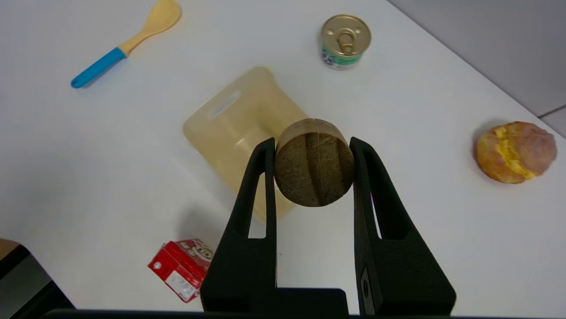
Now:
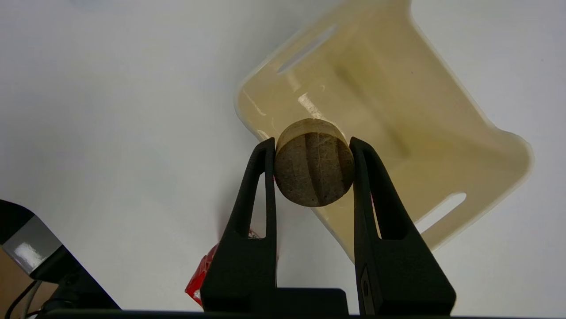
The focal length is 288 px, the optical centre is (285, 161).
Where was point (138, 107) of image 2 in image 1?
[125, 156]
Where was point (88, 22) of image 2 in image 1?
[94, 104]
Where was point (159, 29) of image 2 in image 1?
[143, 105]
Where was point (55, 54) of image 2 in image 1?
[68, 125]
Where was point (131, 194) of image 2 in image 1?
[115, 219]
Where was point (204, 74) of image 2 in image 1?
[173, 131]
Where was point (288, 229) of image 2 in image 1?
hidden
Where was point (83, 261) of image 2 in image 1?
[70, 278]
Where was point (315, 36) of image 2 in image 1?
[247, 104]
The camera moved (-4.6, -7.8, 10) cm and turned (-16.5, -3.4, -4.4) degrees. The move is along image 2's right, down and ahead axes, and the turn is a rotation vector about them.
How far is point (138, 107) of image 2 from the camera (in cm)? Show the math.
Same point in image 1: (125, 156)
Lens distortion: small
Corrected for the turn = (125, 156) rotated by (16.5, 3.4, 4.4) degrees = (143, 60)
Parallax in y = 60 - 107 = -47 px
Pixels from centre = 60 - 161 = -101 px
Depth = (focal length · move down - pixels from centre · move ahead) / parallax = (288 · (-7.8) - (-101) · 10) / (-47) = (-2246.4 - (-1010)) / (-47) = -1236.4 / (-47) = 26.3 cm
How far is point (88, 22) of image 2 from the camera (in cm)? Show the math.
Same point in image 1: (94, 104)
Lens distortion: small
Corrected for the turn = (94, 104) rotated by (16.5, 3.4, 4.4) degrees = (107, -2)
Parallax in y = -2 - 22 = -24 px
Pixels from centre = -2 - 161 = -163 px
Depth = (focal length · move down - pixels from centre · move ahead) / parallax = (288 · (-7.8) - (-163) · 10) / (-24) = (-2246.4 - (-1630)) / (-24) = -616.4 / (-24) = 25.7 cm
